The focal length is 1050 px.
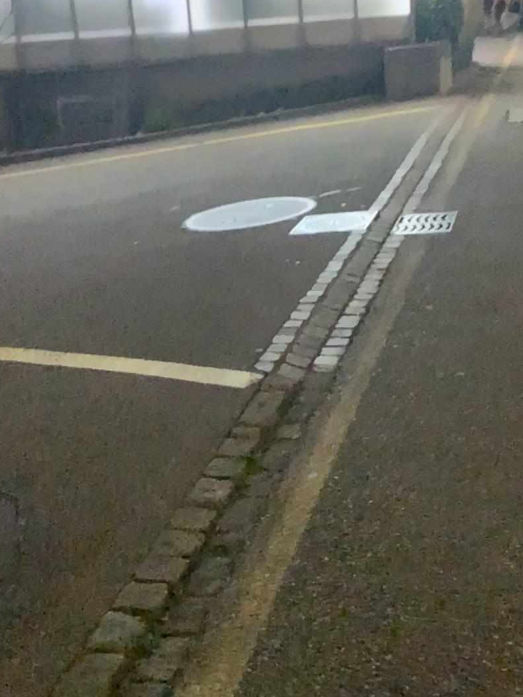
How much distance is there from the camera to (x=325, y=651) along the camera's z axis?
258cm

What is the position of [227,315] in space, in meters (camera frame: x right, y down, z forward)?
(-0.16, -0.15, 4.96)

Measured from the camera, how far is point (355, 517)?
317 cm

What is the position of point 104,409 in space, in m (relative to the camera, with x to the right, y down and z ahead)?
(-0.60, 0.23, 4.11)

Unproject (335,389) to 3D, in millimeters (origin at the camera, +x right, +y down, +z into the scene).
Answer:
(291, 159, 4137)

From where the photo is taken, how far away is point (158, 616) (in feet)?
9.16

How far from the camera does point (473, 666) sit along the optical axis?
2456 millimetres

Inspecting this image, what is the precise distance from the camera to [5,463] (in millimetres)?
3699

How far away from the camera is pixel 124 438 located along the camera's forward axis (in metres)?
3.84

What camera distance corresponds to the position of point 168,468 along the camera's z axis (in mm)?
3604

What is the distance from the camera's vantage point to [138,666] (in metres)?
2.60

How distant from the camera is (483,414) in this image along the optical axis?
3.74 m
